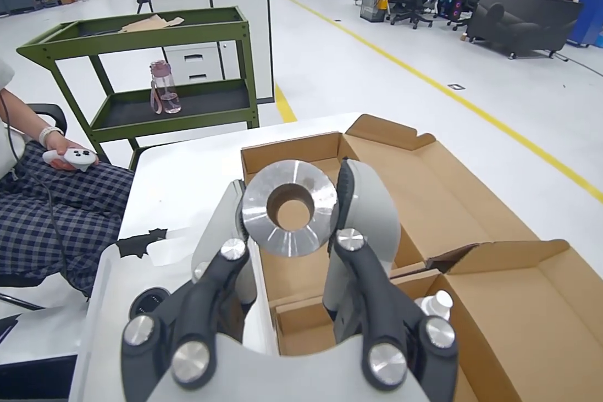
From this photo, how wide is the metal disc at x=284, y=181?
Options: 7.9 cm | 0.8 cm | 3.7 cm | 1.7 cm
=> 3.7 cm
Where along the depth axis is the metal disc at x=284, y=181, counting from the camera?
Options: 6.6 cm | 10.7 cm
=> 10.7 cm
